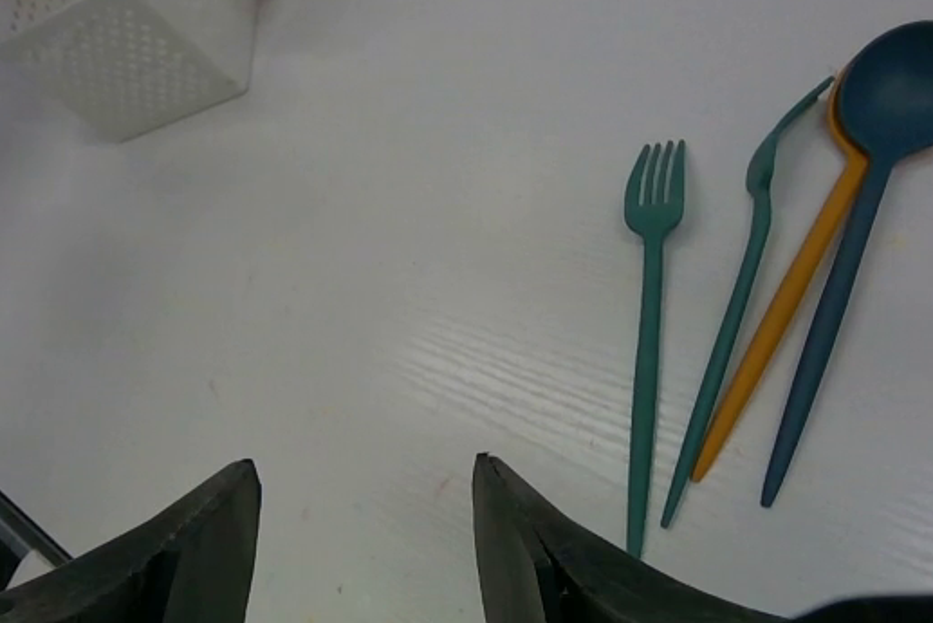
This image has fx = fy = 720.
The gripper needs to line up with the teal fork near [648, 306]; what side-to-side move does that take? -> 108mm to the right.
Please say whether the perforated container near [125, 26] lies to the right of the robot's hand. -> No.
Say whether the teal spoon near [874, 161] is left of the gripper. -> No.
